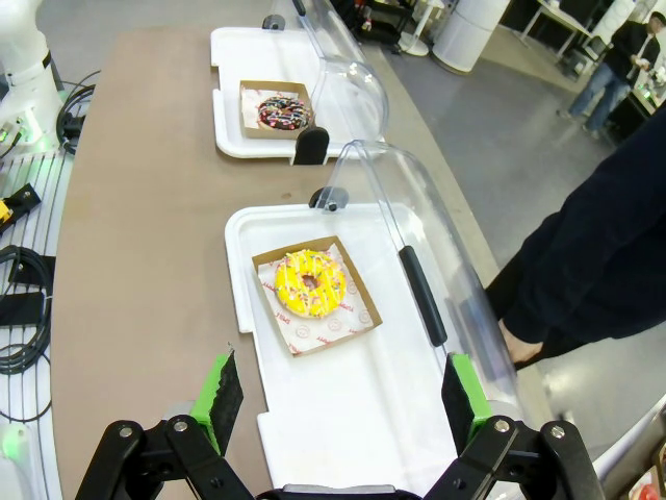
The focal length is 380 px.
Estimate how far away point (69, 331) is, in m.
0.388
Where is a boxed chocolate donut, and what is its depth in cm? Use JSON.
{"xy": [276, 108], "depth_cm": 62.7}
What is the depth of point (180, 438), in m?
0.083
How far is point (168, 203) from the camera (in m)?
0.520
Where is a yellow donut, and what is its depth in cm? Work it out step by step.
Location: (308, 276)
Endpoints: (275, 283), (344, 283)
Apparent span = 344 - 275 = 69 px
True span: about 9.2 cm
Distance = focal length * true span / apparent span = 380 * 9.2 / 69 = 50.7 cm
